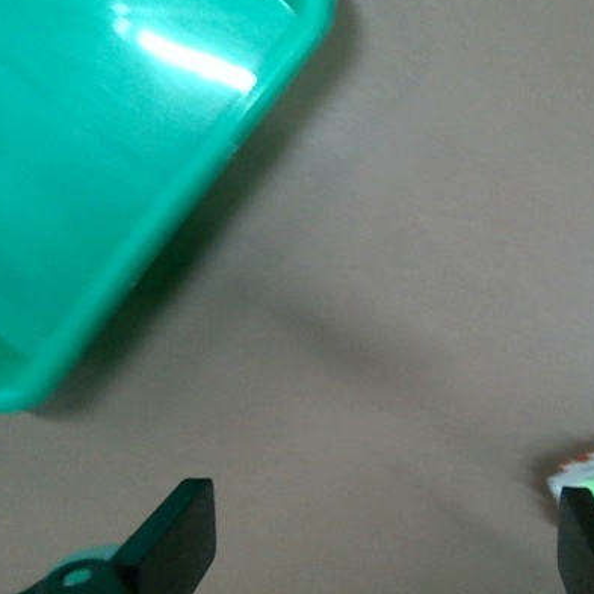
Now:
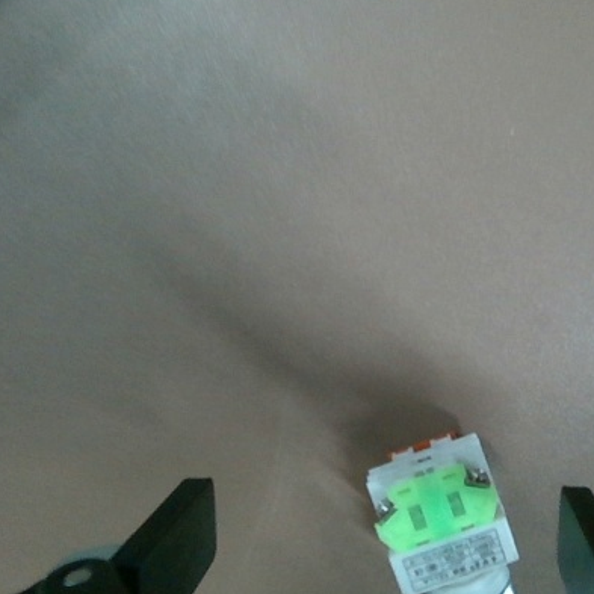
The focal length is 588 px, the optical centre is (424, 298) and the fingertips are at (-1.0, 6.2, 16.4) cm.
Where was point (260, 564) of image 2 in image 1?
[473, 553]
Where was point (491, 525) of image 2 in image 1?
out of view
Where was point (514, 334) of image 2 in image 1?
out of view
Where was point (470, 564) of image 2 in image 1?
out of view
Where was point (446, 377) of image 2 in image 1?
out of view
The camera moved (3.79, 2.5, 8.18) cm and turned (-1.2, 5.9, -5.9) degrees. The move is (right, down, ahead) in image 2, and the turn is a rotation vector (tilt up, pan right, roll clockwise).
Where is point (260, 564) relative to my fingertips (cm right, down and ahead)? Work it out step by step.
In image 1: (473, 553)
Lens distortion: small
With the camera's turn undone = (473, 553) rotated by (1.2, -5.9, 5.9) degrees = (387, 539)
Disparity in x = 387 − 260 = 127 px
Pixels from centre = 387 − 424 = -37 px
Depth = (focal length × move right − pixels from centre × move ahead) / disparity = (588 × 3.79 − (-37) × 8.18) / 127 = (2228.52 − (-302.66)) / 127 = 2531.18 / 127 = 19.9 cm
Right of the camera = (x − centre x) × depth / focal length = (260 − 424) × 19.9 / 588 = -5.6 cm
Down from the camera = (y − centre y) × depth / focal length = (564 − 298) × 19.9 / 588 = 9.0 cm
Offset = (right, down, depth) − fingertips = (-5.6, 9.0, 19.9) − (-1.0, 6.2, 16.4) = (-4.6, 2.8, 3.5) cm
Is that point where the fingertips would close? no
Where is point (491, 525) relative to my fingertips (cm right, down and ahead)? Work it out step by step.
In image 1: out of view, so can't triangulate
Depth ≈ 16.8 cm
Right of the camera = (x − centre x) × depth / focal length = (491 − 424) × 16.8 / 588 = 1.9 cm
Down from the camera = (y − centre y) × depth / focal length = (525 − 298) × 16.8 / 588 = 6.5 cm
Offset = (right, down, depth) − fingertips = (1.9, 6.5, 16.8) − (-1.0, 6.2, 16.4) = (2.9, 0.3, 0.4) cm
Is that point where the fingertips would close? maybe
